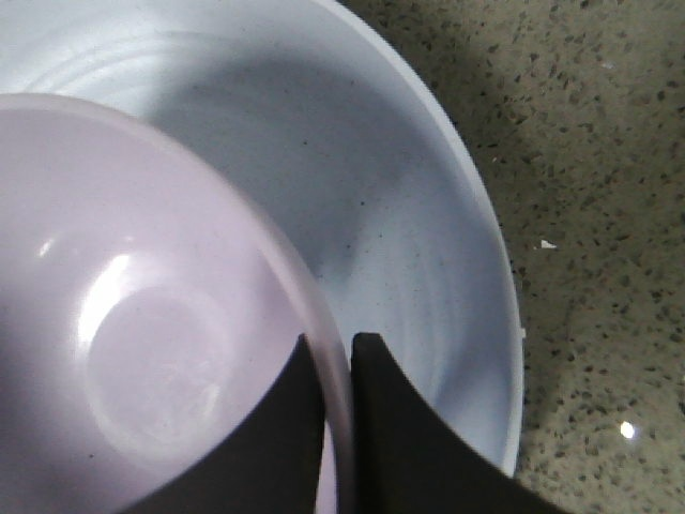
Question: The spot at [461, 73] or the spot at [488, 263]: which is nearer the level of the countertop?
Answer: the spot at [461, 73]

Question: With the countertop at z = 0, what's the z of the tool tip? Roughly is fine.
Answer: 4 centimeters

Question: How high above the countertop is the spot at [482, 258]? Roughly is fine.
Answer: 2 centimeters

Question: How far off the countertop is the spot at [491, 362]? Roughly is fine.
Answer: 2 centimeters

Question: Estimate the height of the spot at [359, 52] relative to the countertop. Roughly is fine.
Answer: 2 centimeters

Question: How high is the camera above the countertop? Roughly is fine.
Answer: 16 centimeters

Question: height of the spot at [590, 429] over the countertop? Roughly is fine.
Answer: 0 centimeters

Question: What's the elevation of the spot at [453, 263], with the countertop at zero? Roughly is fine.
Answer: 2 centimeters

